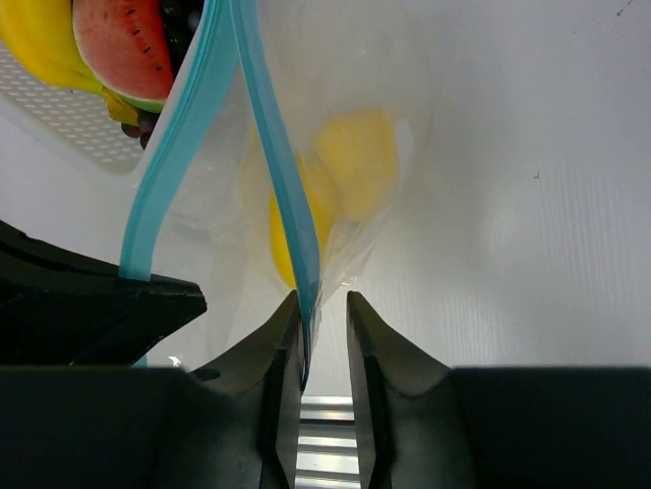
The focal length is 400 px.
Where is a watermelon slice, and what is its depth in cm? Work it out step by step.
Location: (118, 33)
Edges: (81, 56), (169, 56)
Size in pixels = 169 − 81 = 88 px
Real size ≈ 6.6 cm
Depth = focal length × real size ÷ size in pixels = 400 × 6.6 ÷ 88 = 30.0 cm
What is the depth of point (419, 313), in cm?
35.5
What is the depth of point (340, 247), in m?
0.360
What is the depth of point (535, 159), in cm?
30.8
